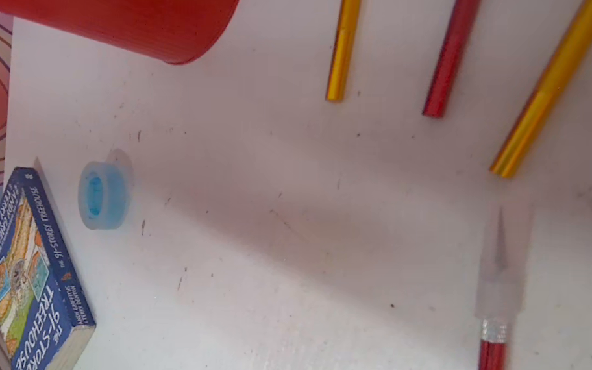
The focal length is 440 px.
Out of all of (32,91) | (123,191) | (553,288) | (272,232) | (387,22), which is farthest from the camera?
(32,91)

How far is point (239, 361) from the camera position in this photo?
0.812 ft

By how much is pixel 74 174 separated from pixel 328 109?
0.893 feet

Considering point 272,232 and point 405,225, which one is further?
point 272,232

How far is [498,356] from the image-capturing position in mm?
170

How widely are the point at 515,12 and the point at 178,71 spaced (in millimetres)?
190

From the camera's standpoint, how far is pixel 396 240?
0.200 meters

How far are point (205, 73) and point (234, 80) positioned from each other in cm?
2.7

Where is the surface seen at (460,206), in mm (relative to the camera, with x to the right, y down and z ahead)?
(60, 10, 188)

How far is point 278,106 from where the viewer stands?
24.4cm

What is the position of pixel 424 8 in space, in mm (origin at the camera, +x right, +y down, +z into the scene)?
(47, -64, 204)

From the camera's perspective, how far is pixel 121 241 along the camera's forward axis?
0.330 m

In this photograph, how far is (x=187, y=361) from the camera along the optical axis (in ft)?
0.897

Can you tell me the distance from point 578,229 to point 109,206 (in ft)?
0.908

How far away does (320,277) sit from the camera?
0.221 m

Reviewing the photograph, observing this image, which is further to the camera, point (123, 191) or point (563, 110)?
point (123, 191)

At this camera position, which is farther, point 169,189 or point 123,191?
point 123,191

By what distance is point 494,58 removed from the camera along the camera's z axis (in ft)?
0.615

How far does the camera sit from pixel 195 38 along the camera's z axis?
0.264m

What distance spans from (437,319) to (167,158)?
19.6 centimetres

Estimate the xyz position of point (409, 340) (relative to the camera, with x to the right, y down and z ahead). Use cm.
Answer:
(4.6, 6.2, 19.3)

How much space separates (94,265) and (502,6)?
0.322 meters

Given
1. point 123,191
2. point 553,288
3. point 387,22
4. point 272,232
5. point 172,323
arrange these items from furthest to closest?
point 123,191, point 172,323, point 272,232, point 387,22, point 553,288
